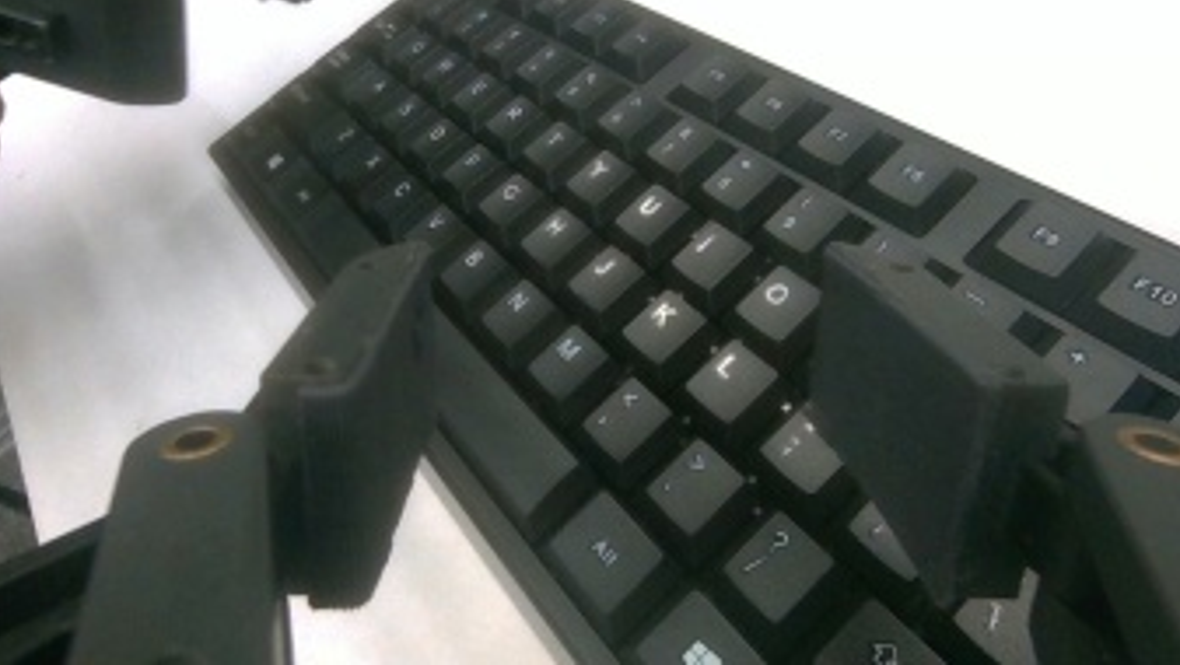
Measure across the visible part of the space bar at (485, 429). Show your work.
True size ~ 1.7 cm
Edge pixels: (459, 452), (521, 401)
Size in the image = sqrt((521 - 459)**2 + (452 - 401)**2) = 80 px
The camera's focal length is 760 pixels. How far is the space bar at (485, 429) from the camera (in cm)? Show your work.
Distance = focal length * true size / size in the image = 760 * 1.7 / 80 = 16.1 cm
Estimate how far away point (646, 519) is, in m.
0.140
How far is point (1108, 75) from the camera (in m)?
0.187
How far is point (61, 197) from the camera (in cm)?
29.9
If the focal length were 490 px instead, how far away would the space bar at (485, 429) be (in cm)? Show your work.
Distance = focal length * true size / size in the image = 490 * 1.7 / 80 = 10.4 cm
